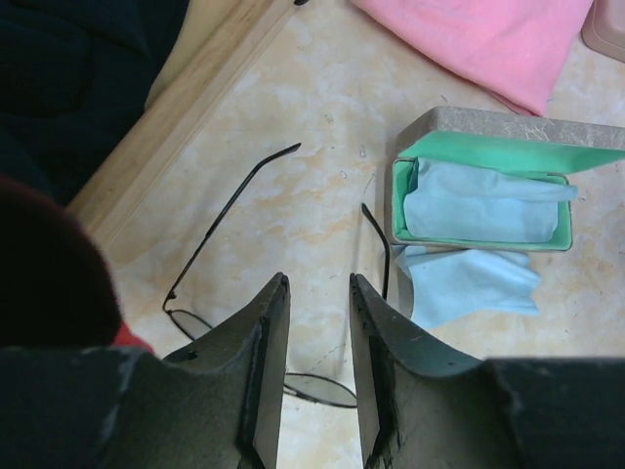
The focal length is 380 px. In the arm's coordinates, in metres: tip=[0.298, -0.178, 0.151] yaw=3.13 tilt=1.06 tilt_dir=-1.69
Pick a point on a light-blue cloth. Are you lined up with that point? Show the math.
Light-blue cloth: at (456, 283)
Where the gripper would land, going straight down: (285, 293)
Error right in the picture ≈ 0.133 m
Error up in the picture ≈ 0.009 m
Picture right, in the arm's axes = (cos(yaw), sin(yaw)) = (cos(3.13), sin(3.13)) = (-1.000, 0.012)
Picture up, in the arm's axes = (-sin(yaw), cos(yaw)) = (-0.012, -1.000)
Move = error right * picture right + error up * picture up = 0.133 * (-1.000, 0.012) + 0.009 * (-0.012, -1.000) = (-0.133, -0.007) m
Goal = tip + move = (0.298, -0.178) + (-0.133, -0.007) = (0.165, -0.185) m
Length of the move = sqrt((-0.133)^2 + (-0.007)^2) = 0.133 m
Lined up (within 0.02 m)? 0.133 >= 0.02, so no
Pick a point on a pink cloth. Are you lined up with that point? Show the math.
Pink cloth: at (509, 46)
Where the gripper would land, going straight down: (285, 293)
Error right in the picture ≈ 0.183 m
Error up in the picture ≈ 0.207 m
Picture right, in the arm's axes = (cos(yaw), sin(yaw)) = (cos(3.13), sin(3.13)) = (-1.000, 0.012)
Picture up, in the arm's axes = (-sin(yaw), cos(yaw)) = (-0.012, -1.000)
Move = error right * picture right + error up * picture up = 0.183 * (-1.000, 0.012) + 0.207 * (-0.012, -1.000) = (-0.185, -0.205) m
Goal = tip + move = (0.298, -0.178) + (-0.185, -0.205) = (0.113, -0.383) m
Length of the move = sqrt((-0.185)^2 + (-0.205)^2) = 0.276 m
Lined up (within 0.02 m)? 0.276 >= 0.02, so no
